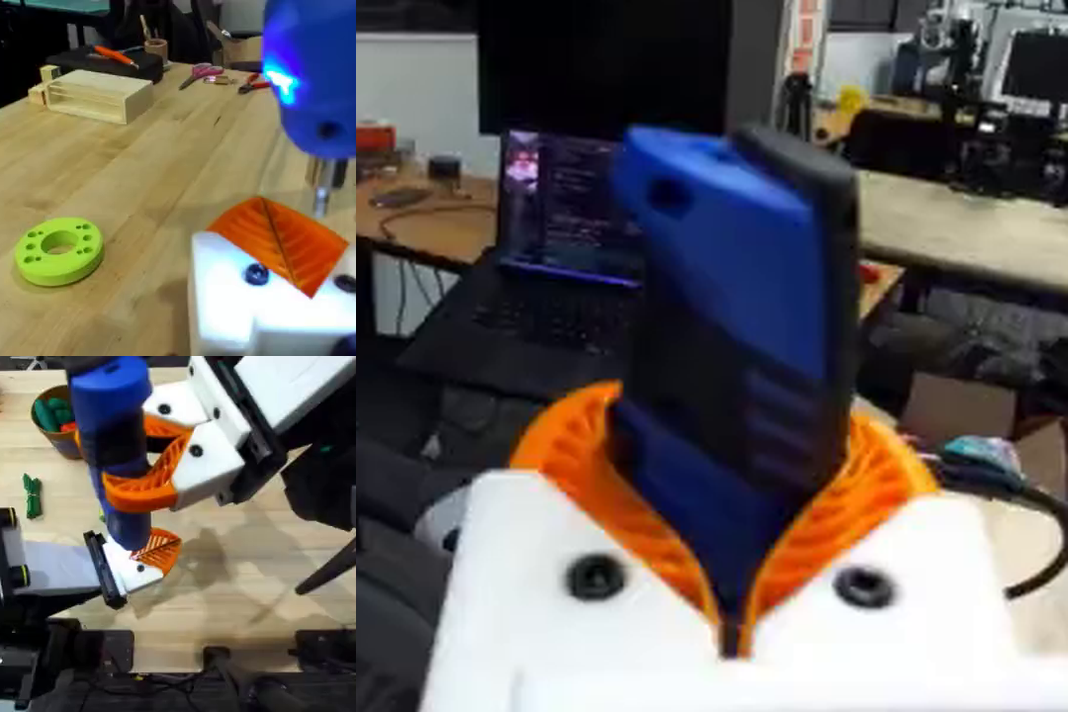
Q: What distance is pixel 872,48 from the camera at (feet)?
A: 17.6
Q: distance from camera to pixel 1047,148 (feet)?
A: 15.1
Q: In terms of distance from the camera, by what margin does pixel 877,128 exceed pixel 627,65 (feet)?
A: 7.6
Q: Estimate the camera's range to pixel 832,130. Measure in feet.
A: 14.4
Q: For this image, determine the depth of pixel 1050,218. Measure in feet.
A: 9.0
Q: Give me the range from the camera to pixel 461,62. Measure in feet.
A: 8.8
